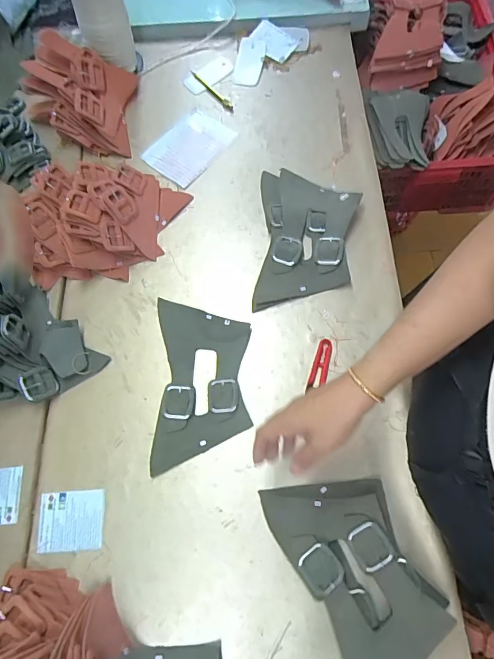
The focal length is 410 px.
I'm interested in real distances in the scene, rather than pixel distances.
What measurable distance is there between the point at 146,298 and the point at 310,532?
40.4 centimetres

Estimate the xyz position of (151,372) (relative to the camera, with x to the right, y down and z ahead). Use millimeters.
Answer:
(-139, 62, 596)

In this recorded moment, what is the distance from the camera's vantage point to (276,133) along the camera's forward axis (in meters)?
0.736

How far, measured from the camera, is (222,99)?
2.506 ft

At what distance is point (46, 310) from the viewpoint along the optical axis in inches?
24.71

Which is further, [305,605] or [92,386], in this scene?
[92,386]

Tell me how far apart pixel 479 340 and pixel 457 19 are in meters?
1.128

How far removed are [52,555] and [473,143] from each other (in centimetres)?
108.0

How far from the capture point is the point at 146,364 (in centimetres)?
60.1

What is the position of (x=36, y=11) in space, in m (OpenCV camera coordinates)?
(-0.438, -0.663, 0.849)

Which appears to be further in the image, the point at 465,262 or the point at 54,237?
the point at 54,237

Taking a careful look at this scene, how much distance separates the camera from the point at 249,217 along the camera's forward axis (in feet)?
2.170

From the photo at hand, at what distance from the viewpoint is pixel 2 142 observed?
723 millimetres

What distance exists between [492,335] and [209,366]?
0.364m

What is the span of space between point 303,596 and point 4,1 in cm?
113.4

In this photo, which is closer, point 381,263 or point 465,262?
point 465,262

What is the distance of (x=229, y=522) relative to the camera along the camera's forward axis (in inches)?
20.51

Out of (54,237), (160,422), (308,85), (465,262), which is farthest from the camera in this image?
(308,85)

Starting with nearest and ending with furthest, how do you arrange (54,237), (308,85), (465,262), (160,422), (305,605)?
(465,262) < (305,605) < (160,422) < (54,237) < (308,85)

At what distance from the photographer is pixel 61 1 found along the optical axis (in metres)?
0.836

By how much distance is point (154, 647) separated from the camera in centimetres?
47.4

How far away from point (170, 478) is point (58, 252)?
1.250ft

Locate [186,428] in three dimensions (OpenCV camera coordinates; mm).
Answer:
(-84, 137, 562)
